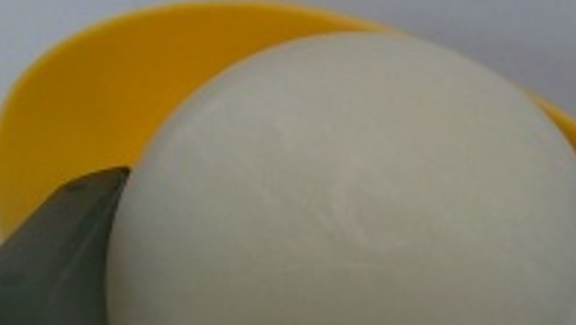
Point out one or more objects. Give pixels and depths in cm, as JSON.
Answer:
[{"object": "yellow bowl", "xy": [99, 84], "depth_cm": 11.8}, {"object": "white ball", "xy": [358, 268], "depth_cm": 6.5}]

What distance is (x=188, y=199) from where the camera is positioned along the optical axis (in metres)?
0.07

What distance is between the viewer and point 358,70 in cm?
7.4

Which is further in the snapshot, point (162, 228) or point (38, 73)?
point (38, 73)

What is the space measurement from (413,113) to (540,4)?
11.1 cm

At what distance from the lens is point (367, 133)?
70 millimetres

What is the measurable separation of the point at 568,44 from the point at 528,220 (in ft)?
0.35

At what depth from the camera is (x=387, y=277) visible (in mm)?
65

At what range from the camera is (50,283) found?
66mm

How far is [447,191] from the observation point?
6.7 cm

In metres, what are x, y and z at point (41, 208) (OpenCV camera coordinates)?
(-0.033, 0.006, 0.083)

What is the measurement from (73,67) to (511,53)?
4.21 inches

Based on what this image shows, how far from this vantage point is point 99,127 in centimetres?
12.2

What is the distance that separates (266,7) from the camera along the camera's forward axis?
0.11 metres

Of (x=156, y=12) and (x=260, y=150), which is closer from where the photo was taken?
(x=260, y=150)

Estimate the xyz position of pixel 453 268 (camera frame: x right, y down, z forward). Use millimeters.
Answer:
(17, 11, 65)

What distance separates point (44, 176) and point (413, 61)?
0.07 m
